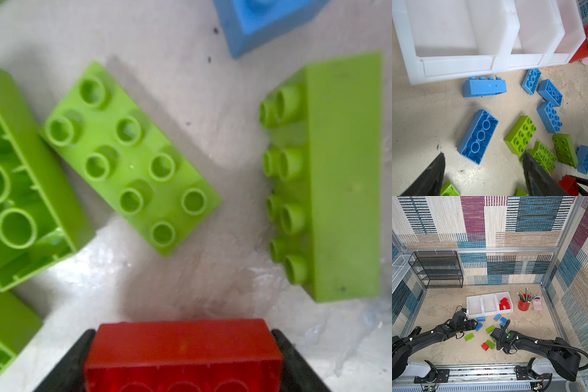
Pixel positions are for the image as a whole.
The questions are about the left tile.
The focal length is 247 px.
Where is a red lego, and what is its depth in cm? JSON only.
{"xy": [182, 358], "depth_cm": 7.6}
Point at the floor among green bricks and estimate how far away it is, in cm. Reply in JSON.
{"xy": [201, 133], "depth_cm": 9.8}
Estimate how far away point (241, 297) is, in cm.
11.0
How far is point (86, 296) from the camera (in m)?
0.112
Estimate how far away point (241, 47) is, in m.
0.082
